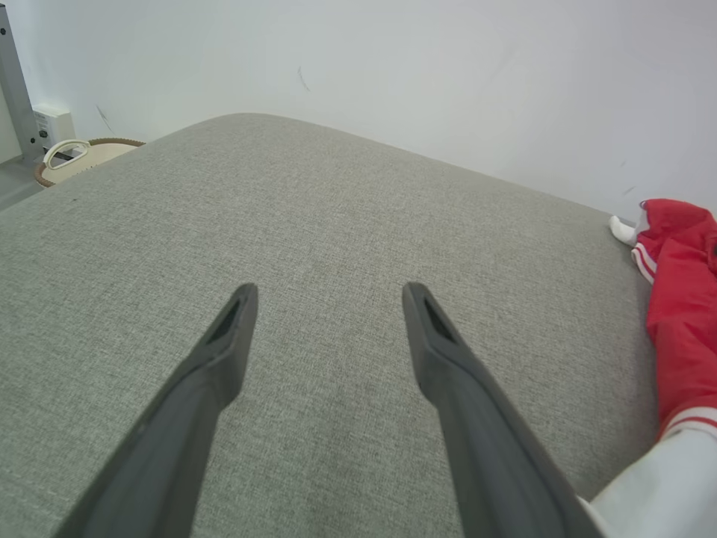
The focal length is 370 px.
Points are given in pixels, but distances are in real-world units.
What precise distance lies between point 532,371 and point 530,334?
0.089 feet

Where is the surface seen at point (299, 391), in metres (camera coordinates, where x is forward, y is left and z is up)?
(0.176, 0.029, -0.059)

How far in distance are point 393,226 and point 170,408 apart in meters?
0.234

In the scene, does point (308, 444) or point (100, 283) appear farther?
point (100, 283)

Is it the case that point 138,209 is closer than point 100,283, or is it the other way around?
point 100,283

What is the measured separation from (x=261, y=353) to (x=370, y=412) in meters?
0.061

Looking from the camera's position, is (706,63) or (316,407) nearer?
(316,407)

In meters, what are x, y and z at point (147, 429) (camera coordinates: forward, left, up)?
(0.061, 0.037, -0.028)

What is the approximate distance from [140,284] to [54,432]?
0.275ft

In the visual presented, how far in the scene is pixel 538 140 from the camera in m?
0.573

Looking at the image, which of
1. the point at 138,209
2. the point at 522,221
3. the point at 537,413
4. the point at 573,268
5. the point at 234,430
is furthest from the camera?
the point at 522,221

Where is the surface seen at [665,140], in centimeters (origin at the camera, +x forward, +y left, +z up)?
(54.0, -43.9, 18.4)

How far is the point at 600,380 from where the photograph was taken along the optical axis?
0.214 meters

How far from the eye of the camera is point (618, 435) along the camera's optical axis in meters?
0.191

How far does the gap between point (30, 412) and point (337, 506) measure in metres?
0.141

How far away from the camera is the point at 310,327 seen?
0.658 feet

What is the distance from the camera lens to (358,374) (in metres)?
0.188

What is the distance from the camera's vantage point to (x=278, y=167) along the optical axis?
327 millimetres

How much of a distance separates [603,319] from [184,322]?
0.858 ft

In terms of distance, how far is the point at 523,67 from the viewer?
52.4 centimetres

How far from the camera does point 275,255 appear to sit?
0.234 metres

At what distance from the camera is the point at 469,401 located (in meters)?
0.072

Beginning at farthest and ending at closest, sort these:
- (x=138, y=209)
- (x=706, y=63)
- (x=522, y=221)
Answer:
(x=706, y=63), (x=522, y=221), (x=138, y=209)
